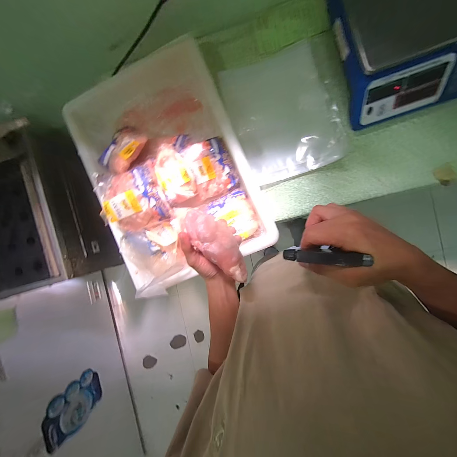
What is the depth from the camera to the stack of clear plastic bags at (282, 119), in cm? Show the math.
Opposite edges: (272, 54), (315, 169)
Physical span parallel to the image plane ≈ 34.1 cm
Span in the image = √((315 − 272)² + (169 − 54)²) = 123 px
Focal length ≈ 190 px
Depth = focal length × physical span ÷ span in the image = 190 × 34.1 ÷ 123 = 52.7 cm
